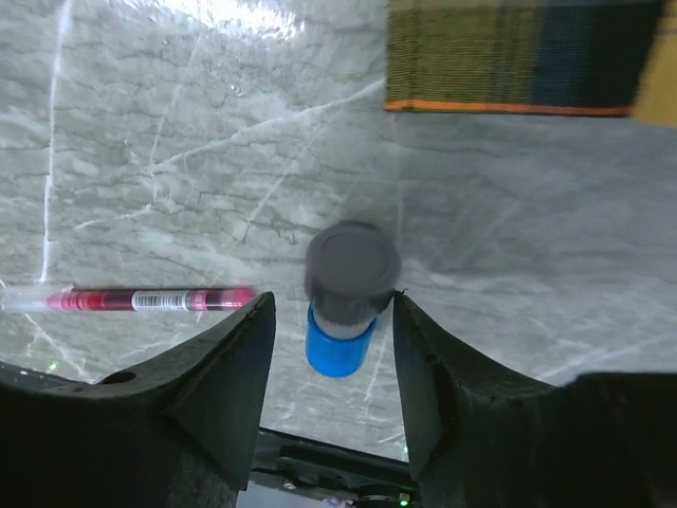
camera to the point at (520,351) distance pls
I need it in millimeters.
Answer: Close to 189 millimeters.
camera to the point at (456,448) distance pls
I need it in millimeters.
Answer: Close to 61 millimeters.
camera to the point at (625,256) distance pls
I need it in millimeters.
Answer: Close to 142 millimeters.
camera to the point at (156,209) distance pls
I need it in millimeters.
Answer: Close to 164 millimeters.
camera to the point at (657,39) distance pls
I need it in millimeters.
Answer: Close to 82 millimeters.
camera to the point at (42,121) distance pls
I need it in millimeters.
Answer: Close to 143 millimeters.
